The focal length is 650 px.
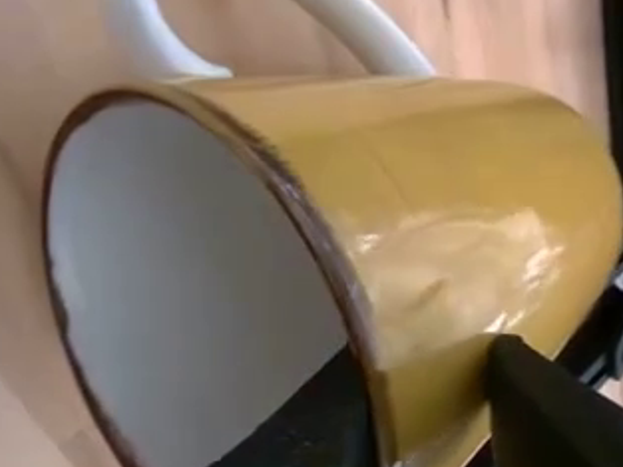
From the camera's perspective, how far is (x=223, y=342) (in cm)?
14.7

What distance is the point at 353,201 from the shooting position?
86 mm

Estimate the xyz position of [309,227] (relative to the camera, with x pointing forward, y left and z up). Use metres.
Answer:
(0.083, 0.000, 0.001)

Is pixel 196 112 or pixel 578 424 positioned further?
pixel 196 112

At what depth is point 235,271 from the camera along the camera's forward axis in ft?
0.476

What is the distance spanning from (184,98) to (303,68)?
10.4cm

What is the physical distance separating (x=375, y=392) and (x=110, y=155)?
8.2 cm

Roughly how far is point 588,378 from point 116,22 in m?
0.284

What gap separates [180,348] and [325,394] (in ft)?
0.243

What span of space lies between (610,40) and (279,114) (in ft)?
0.785

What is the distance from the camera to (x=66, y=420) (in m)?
0.179

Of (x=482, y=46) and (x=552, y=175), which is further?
(x=482, y=46)

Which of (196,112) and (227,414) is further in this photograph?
(227,414)

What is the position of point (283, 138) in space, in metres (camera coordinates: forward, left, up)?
(0.090, 0.004, 0.013)

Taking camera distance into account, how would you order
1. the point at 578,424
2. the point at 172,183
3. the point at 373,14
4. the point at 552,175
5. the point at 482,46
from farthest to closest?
the point at 482,46, the point at 373,14, the point at 172,183, the point at 552,175, the point at 578,424

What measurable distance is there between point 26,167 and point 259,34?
2.77 inches

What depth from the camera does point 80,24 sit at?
15.6cm

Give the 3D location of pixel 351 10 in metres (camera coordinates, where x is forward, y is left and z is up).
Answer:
(0.161, -0.010, 0.055)

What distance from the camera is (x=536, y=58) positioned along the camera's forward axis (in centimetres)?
25.6

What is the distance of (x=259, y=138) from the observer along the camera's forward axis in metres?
0.089

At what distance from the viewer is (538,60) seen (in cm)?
25.7

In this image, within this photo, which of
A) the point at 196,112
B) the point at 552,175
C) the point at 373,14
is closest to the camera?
the point at 196,112

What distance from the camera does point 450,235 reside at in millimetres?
93
